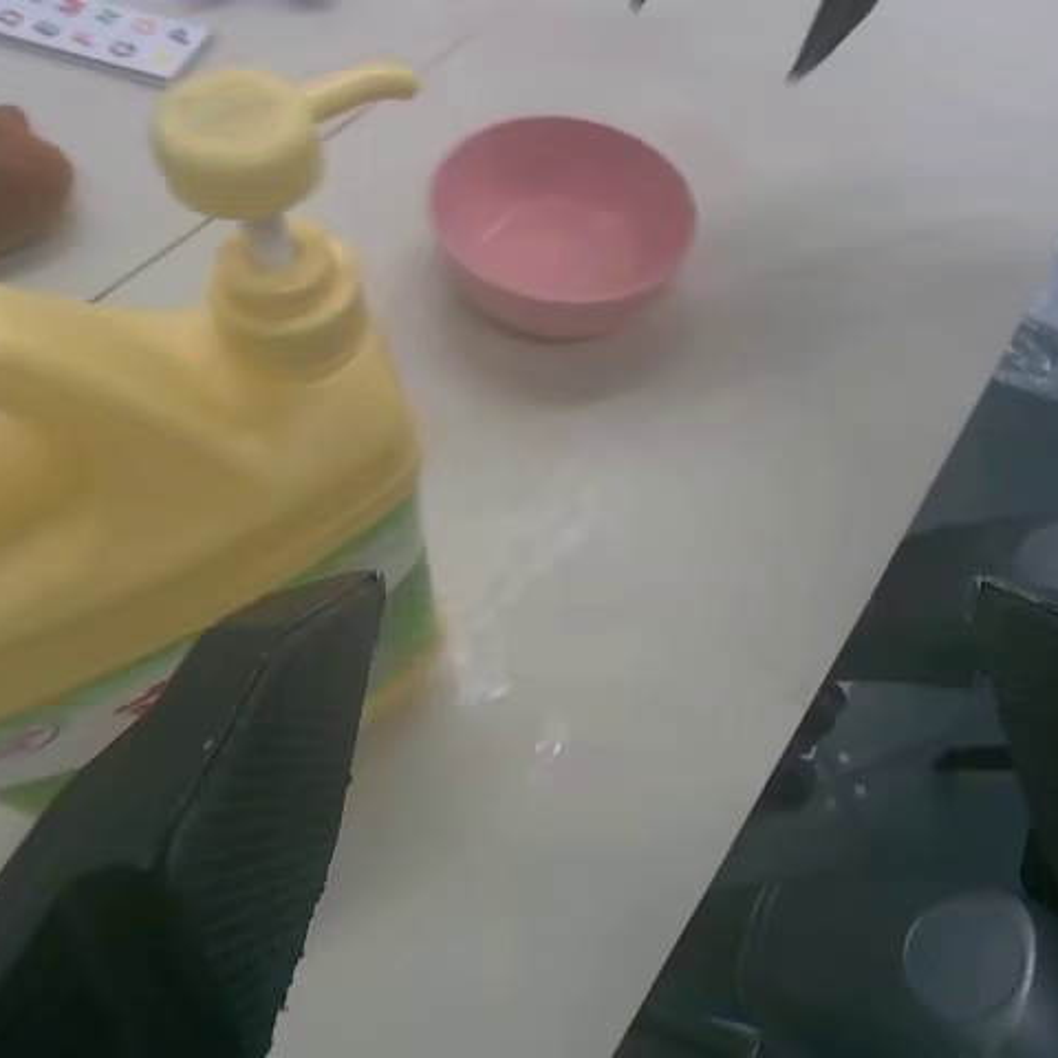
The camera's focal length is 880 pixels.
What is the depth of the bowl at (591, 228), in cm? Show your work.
Actual size ~ 12.4 cm
Edge pixels: (435, 228), (693, 228)
Apparent size = 693 - 435 = 258 px
Depth = focal length * actual size / apparent size = 880 * 12.4 / 258 = 42.3 cm
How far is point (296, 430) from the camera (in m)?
0.169
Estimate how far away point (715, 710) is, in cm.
34.4
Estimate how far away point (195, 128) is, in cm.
13.4
